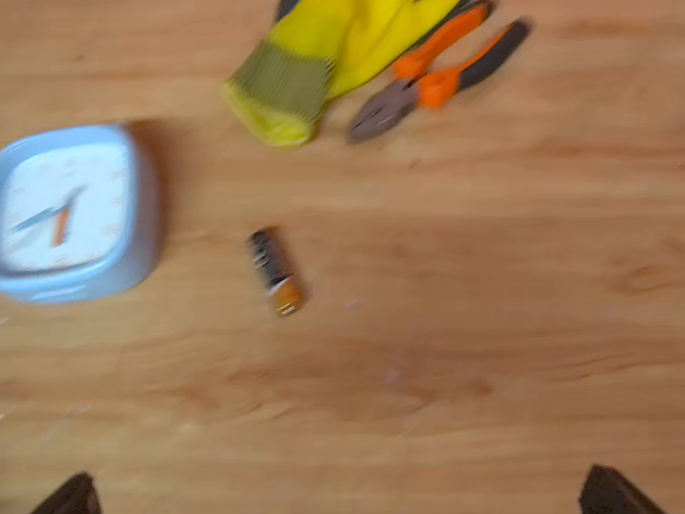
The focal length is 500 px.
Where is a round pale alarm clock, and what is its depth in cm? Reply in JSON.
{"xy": [64, 240], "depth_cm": 28.1}
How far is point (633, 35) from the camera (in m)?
0.379
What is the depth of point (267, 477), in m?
0.246
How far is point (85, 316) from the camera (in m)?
0.292
